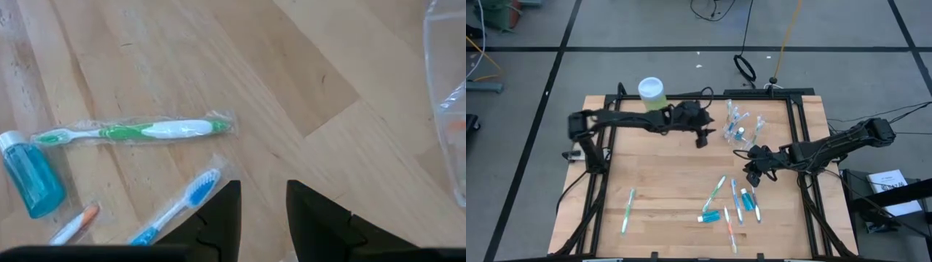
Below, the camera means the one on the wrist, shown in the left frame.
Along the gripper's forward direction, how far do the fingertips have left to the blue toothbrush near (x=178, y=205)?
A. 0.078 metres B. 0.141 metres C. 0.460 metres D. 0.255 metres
A

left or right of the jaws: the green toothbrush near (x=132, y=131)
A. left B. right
A

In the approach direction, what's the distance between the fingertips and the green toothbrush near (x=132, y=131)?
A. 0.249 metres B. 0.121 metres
B

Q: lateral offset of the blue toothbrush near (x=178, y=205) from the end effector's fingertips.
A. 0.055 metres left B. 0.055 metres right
A

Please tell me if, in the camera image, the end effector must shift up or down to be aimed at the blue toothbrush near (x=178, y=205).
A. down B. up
A

